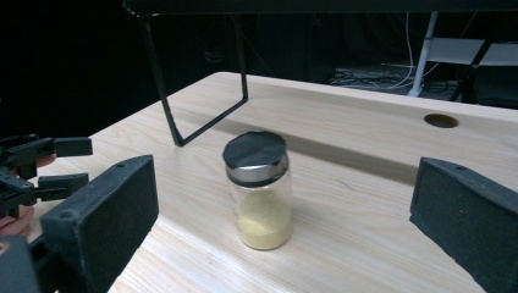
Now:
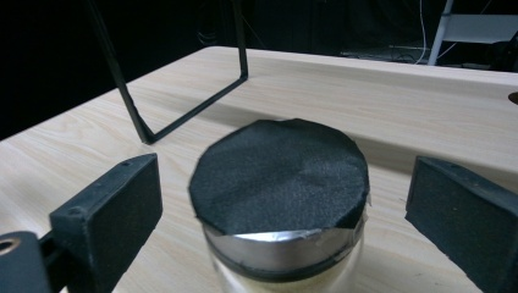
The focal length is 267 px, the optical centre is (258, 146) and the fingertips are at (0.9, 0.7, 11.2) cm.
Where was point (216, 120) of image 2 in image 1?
[225, 131]
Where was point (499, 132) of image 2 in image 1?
[407, 141]
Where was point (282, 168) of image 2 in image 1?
[256, 148]
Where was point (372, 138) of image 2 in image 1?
[326, 143]
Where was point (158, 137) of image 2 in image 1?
[186, 141]
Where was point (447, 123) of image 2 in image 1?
[378, 135]
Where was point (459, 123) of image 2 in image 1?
[386, 135]
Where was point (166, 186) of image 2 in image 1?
[194, 171]
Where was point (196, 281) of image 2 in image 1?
[216, 218]
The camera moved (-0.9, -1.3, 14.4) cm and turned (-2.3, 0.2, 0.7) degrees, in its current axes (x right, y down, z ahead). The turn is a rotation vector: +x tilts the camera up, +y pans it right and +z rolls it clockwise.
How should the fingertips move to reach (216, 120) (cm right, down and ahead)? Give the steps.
Same point in image 1: (225, 131)
Lens distortion: small
With the camera's turn undone = (225, 131) rotated by (2.3, -0.2, -0.7) degrees = (224, 121)
Parallax in x = 224 - 216 = 8 px, too small to triangulate
Depth ~ 32.4 cm
Right of the camera = (x - centre x) * depth / focal length = (216 - 258) * 32.4 / 267 = -5.1 cm
Down from the camera = (y - centre y) * depth / focal length = (120 - 146) * 32.4 / 267 = -3.2 cm
Offset = (right, down, depth) - fingertips = (-5.1, -3.2, 32.4) - (0.9, 0.7, 11.2) = (-6.0, -3.9, 21.2) cm
Between the fingers? no
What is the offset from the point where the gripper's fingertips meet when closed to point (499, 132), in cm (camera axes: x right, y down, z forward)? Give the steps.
Same point in image 1: (407, 141)
Lens distortion: small
With the camera's turn undone = (407, 141) rotated by (2.3, -0.2, -0.7) degrees = (406, 128)
Parallax in x = 406 - 499 = -93 px
Pixels from centre = 406 - 258 = 148 px
Depth = (focal length * move right - pixels from centre * move ahead) / parallax = (267 * (-0.9) - 148 * 14.4) / (-93) = (-240.3 - 2131.2) / (-93) = -2371.5 / (-93) = 25.5 cm
Right of the camera ~ 23.3 cm
Down from the camera ~ -1.3 cm
Offset = (right, down, depth) - fingertips = (23.3, -1.3, 25.5) - (0.9, 0.7, 11.2) = (22.4, -2.0, 14.3) cm
Between the fingers? no
